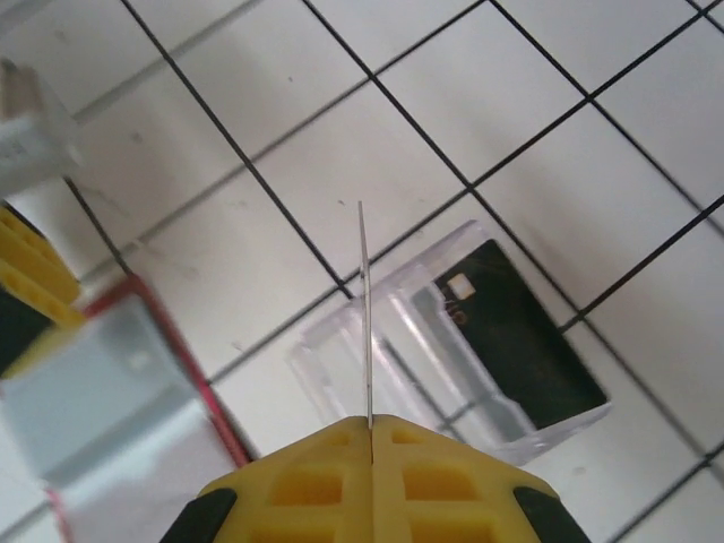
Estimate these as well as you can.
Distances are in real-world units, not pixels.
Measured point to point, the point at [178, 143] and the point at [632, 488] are 33.9 centimeters apart.
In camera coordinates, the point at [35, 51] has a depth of 31.0 centimeters.
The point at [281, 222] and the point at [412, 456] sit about 22.2 centimeters from each other.
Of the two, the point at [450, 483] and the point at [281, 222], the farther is the point at [281, 222].
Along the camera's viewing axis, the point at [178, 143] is 29.1 centimeters out.
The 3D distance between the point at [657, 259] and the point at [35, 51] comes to 43.2 centimeters.
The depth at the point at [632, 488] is 23.9 centimeters.
